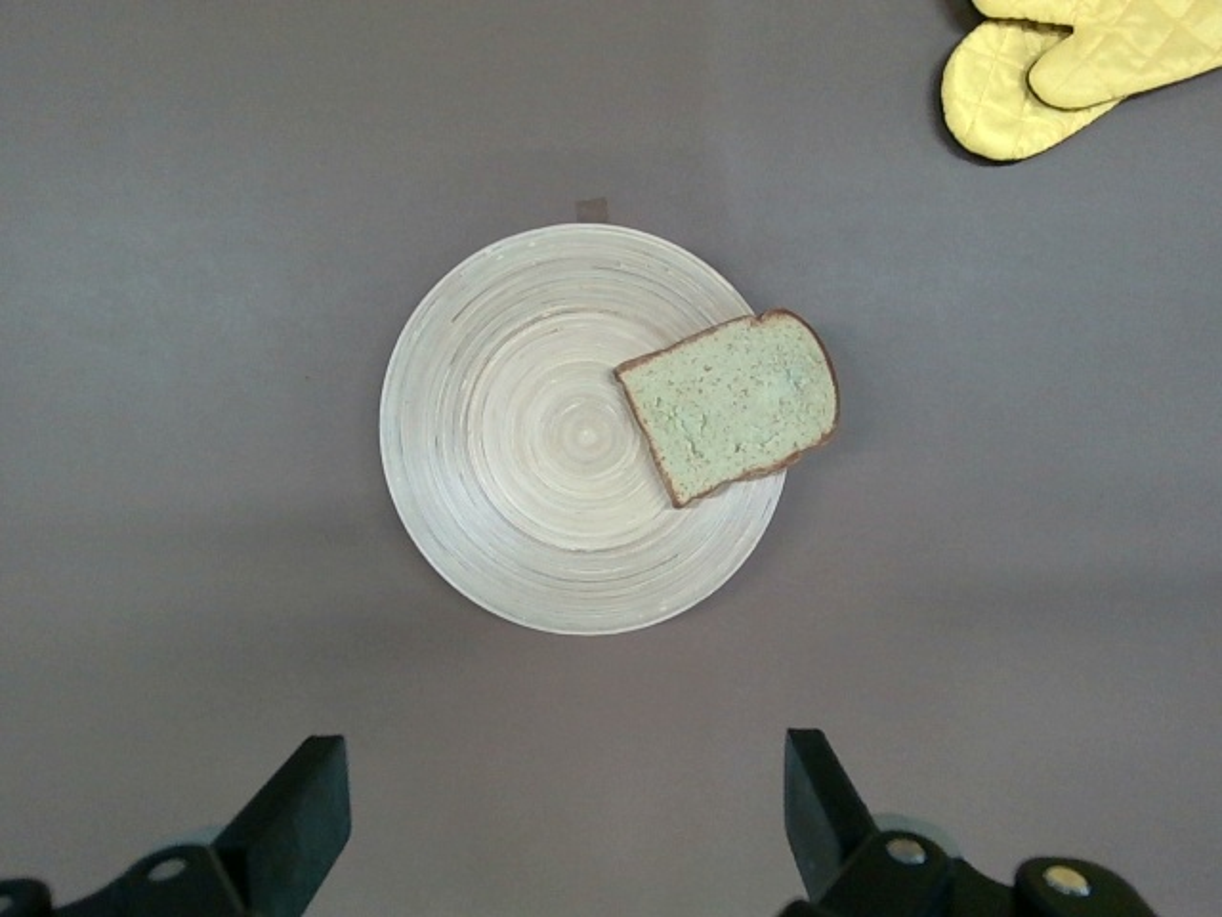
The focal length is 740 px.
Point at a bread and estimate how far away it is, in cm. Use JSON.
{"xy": [730, 404], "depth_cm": 52.5}
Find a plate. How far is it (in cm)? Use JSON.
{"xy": [510, 461], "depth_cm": 56.8}
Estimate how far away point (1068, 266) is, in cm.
55.5
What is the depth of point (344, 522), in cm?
58.7
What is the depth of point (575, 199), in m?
0.556
